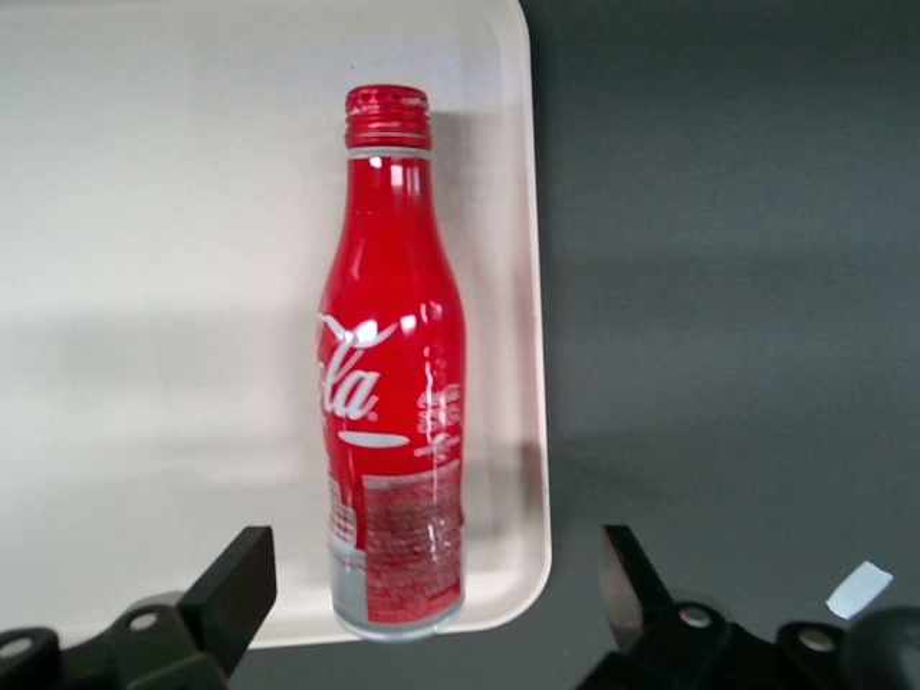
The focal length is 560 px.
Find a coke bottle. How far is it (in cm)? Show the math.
Position in the image: (391, 367)
Opposite edges: (391, 85), (391, 640)
Size in the image = 640 - 85 = 555 px
Actual size ~ 18.0 cm
Distance from the camera = focal length * actual size / size in the image = 560 * 18.0 / 555 = 18.2 cm
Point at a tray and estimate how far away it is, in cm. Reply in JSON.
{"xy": [174, 286], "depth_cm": 21.8}
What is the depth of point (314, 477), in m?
0.24
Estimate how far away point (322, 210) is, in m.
0.21
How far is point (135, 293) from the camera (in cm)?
21.7
